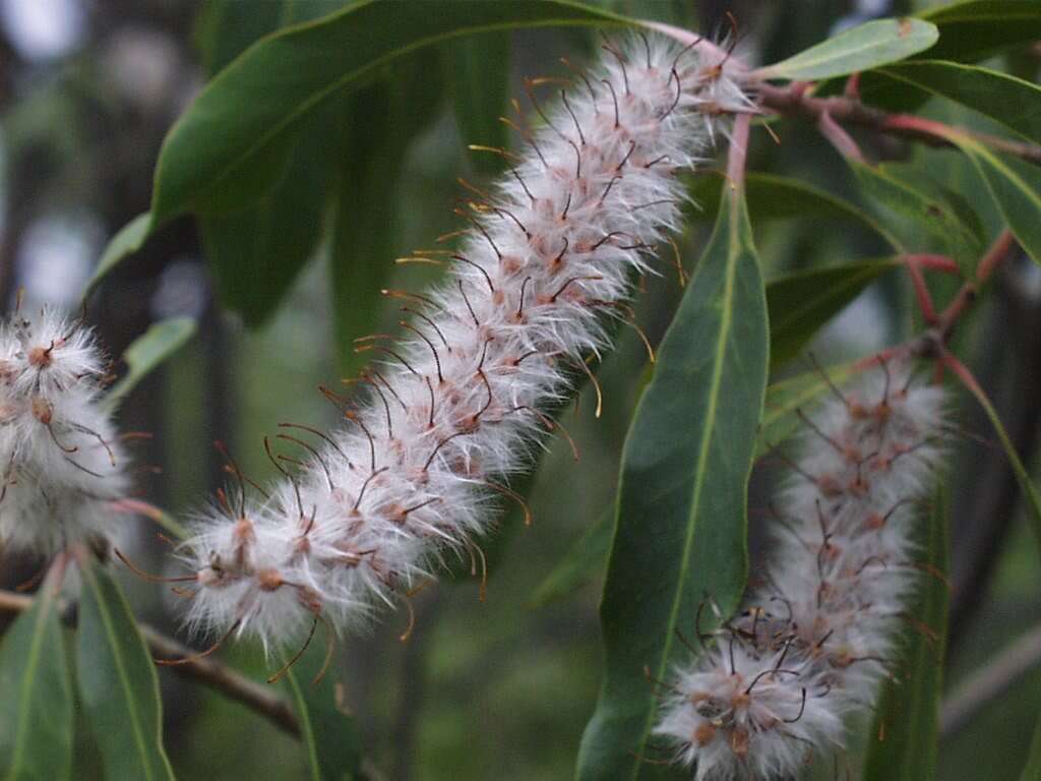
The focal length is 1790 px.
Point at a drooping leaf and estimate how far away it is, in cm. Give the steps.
Pixel: (374, 196)
Edge pixels: (340, 367), (402, 61)
Apparent span = sqrt((402 - 340)^2 + (367 - 61)^2) = 312 px
Physical span: about 7.1 cm
Distance from the camera = focal length * physical span / apparent span = 1790 * 7.1 / 312 = 40.7 cm
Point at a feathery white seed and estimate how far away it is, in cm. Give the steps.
Pixel: (474, 356)
Edge pixels: (257, 636), (716, 52)
Apparent span = sqrt((716 - 257)^2 + (636 - 52)^2) = 743 px
Physical span: about 11.5 cm
Distance from the camera = focal length * physical span / apparent span = 1790 * 11.5 / 743 = 27.7 cm
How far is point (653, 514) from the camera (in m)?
0.288
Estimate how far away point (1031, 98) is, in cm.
28.7
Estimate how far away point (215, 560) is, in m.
0.257
